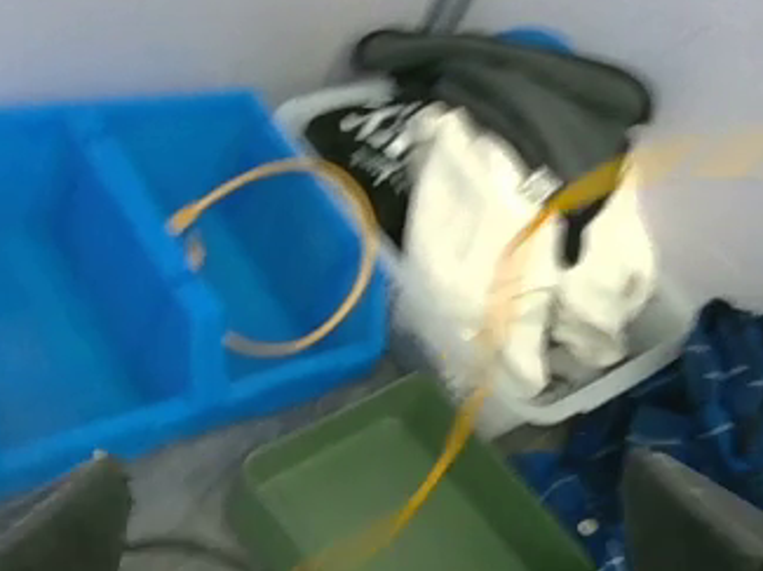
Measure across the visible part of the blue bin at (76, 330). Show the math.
True size ≈ 24.8 cm
Edges: (76, 103), (184, 436)
Size in pixels = √((184 − 76)² + (436 − 103)²) = 350 px
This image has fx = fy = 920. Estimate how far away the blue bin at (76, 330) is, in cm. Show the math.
Depth = focal length × true size ÷ size in pixels = 920 × 24.8 ÷ 350 = 65.2 cm
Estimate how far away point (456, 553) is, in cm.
68.1
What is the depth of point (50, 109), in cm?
63.7
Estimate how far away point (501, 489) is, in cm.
68.7
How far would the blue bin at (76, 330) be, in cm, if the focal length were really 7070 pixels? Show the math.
Depth = focal length × true size ÷ size in pixels = 7070 × 24.8 ÷ 350 = 501.0 cm
